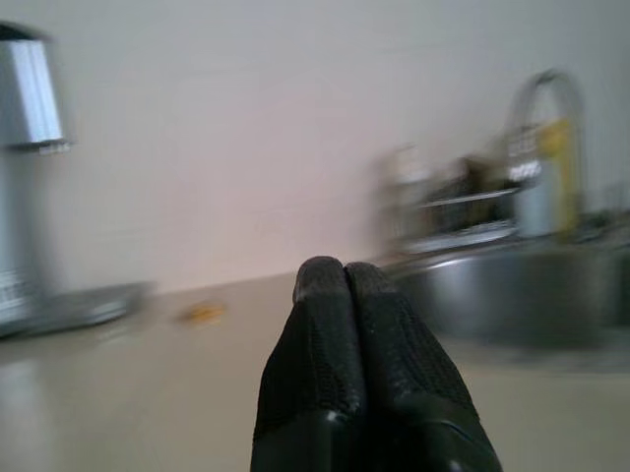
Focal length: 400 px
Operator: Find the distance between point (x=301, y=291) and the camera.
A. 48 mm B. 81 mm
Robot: B
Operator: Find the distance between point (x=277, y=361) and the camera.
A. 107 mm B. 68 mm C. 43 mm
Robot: B
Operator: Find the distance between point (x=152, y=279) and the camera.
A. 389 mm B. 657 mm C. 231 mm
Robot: B
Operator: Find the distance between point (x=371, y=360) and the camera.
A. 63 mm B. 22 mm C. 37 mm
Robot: A
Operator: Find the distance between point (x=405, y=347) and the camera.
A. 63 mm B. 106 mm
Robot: A
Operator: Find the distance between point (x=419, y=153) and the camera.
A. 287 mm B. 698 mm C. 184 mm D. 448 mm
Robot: B
